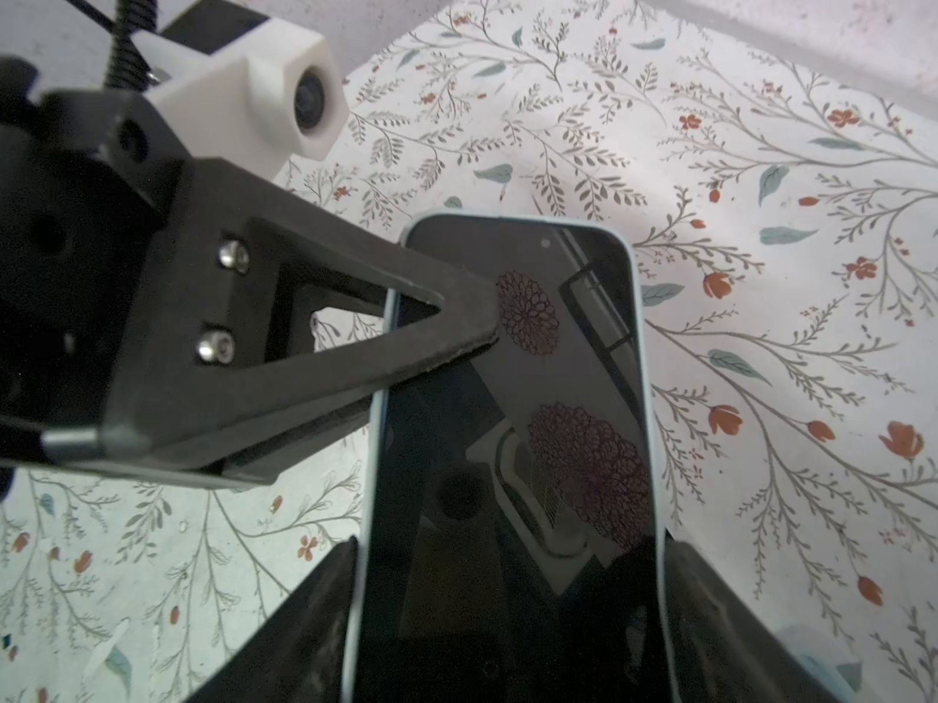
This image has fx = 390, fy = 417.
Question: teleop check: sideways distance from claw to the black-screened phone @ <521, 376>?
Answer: 0.003 m to the right

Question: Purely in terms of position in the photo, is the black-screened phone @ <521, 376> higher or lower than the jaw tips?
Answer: higher

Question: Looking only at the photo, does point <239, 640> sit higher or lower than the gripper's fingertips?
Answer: lower

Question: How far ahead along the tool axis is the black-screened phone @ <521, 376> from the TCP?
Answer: about 0.027 m

